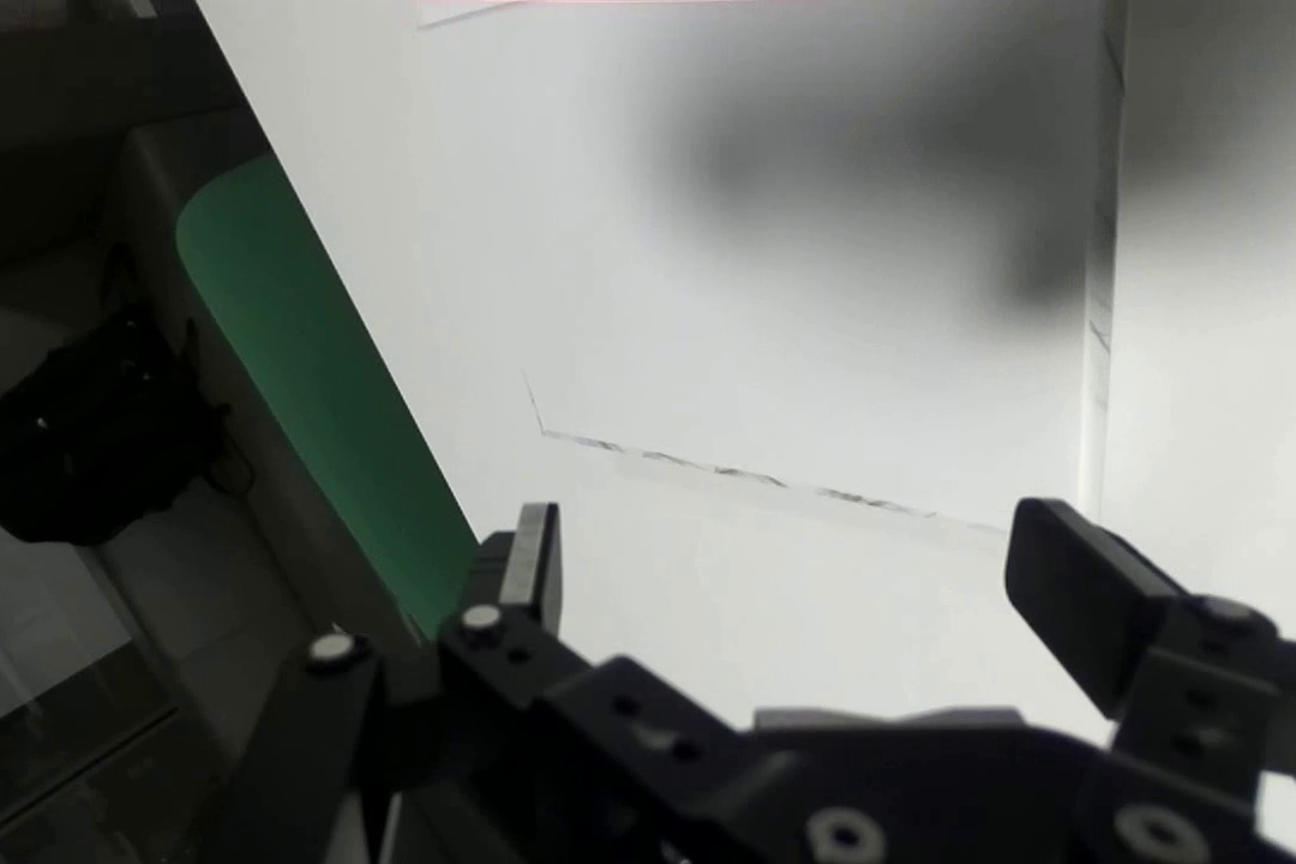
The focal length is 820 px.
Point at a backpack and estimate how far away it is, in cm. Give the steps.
Position in the image: (96, 439)
Opposite edges: (49, 354), (146, 513)
Span in the image = √((146 - 49)² + (513 - 354)²) = 186 px
Actual span ≈ 34.9 cm
Distance from the camera = focal length × actual span / span in the image = 820 × 34.9 / 186 = 153.9 cm
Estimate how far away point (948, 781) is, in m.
0.082
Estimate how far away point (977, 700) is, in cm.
32.2
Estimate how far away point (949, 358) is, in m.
0.246
